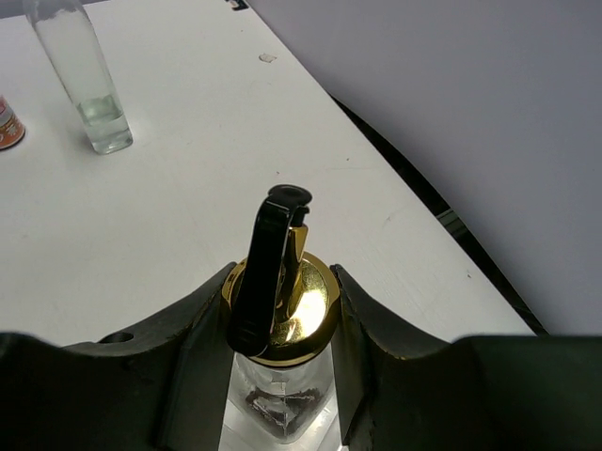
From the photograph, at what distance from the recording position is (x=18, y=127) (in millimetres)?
503

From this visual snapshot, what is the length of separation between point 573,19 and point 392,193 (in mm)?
283

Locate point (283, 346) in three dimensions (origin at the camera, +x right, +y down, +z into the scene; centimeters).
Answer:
(-0.5, 3.3, 10.7)

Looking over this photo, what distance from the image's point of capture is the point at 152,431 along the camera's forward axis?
6.4 cm

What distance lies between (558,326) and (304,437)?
354 millimetres

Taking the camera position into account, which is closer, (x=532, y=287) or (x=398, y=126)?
(x=532, y=287)

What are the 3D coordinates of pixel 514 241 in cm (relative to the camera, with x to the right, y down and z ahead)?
(28.1, 1.4, 48.3)

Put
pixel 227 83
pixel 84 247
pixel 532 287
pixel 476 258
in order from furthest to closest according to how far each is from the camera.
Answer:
pixel 227 83, pixel 476 258, pixel 532 287, pixel 84 247

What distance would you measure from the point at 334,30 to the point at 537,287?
0.49 metres

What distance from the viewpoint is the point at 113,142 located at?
1.680 feet

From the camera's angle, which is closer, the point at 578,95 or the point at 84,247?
the point at 578,95

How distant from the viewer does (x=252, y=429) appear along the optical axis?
1.148 ft

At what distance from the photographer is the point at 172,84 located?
607 mm

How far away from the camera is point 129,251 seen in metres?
0.45

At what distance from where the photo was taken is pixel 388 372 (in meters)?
0.04

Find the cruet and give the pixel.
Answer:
[280, 310]

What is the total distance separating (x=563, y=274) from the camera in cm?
43.5

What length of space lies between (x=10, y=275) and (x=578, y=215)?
0.64 meters
